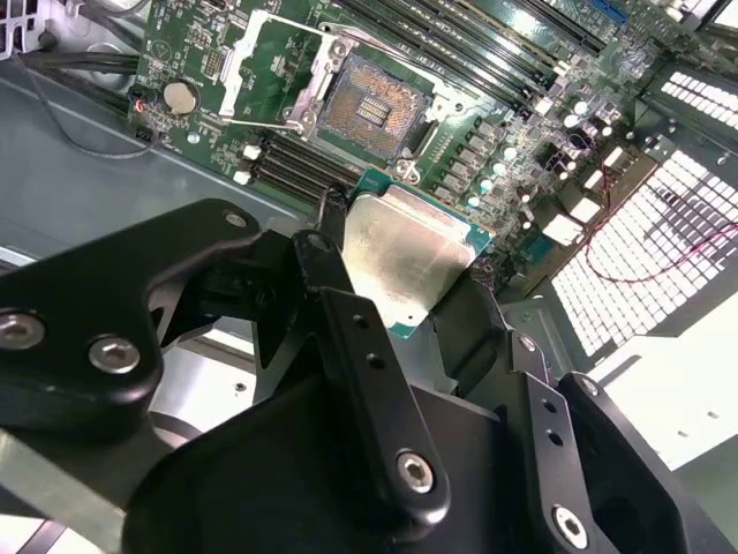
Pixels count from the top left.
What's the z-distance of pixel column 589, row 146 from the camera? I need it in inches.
approximately 11.8 inches
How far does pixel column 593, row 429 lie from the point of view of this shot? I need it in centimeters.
approximately 10.5 centimeters
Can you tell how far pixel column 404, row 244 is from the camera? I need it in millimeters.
approximately 147 millimeters
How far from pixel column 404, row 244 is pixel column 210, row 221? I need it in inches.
approximately 2.6 inches
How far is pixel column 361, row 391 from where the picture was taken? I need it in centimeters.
approximately 7.1 centimeters
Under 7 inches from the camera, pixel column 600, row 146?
nope
